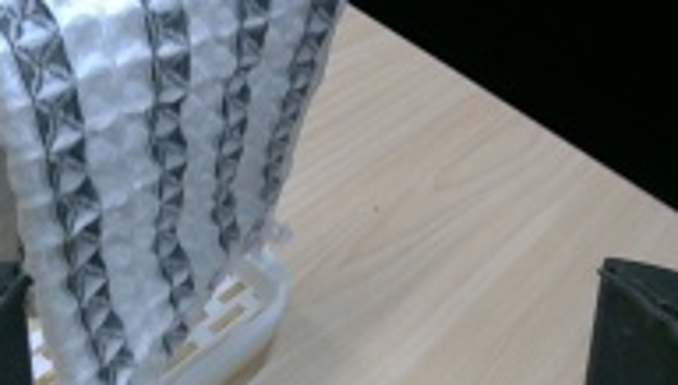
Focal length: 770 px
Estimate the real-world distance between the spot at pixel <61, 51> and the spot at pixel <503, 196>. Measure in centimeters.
37.6 cm
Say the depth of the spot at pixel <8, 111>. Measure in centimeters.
14.2 cm
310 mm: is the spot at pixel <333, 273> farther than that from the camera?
yes
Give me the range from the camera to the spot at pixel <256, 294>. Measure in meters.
0.352 m
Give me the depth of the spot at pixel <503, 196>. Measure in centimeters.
49.1 cm
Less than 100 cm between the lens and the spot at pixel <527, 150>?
yes
